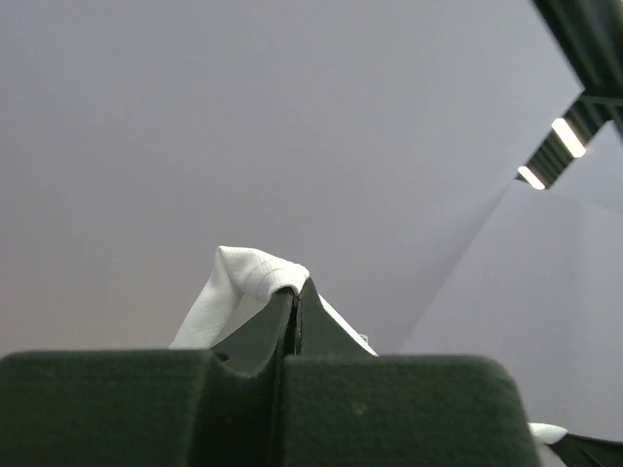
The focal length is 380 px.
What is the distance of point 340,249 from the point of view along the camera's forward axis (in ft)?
2.692

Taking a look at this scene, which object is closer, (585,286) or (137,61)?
(137,61)

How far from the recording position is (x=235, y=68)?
0.568 metres

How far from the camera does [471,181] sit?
899mm

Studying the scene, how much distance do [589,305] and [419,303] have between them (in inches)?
14.81

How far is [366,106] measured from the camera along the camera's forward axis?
27.32 inches

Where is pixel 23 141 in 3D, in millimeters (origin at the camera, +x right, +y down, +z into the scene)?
(-386, -129, 501)

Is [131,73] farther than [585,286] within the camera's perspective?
No

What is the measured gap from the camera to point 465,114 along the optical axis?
801 millimetres

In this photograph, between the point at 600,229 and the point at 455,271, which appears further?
the point at 455,271

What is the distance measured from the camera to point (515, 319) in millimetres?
899

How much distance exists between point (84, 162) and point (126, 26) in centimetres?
19.5

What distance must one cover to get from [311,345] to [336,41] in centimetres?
63.6

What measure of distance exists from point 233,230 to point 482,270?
663mm

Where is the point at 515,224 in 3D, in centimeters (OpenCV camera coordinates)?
(50.7, -3.5, 95.3)

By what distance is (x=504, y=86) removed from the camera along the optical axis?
0.811 metres

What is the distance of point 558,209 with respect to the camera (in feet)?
2.910

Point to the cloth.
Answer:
(238,281)
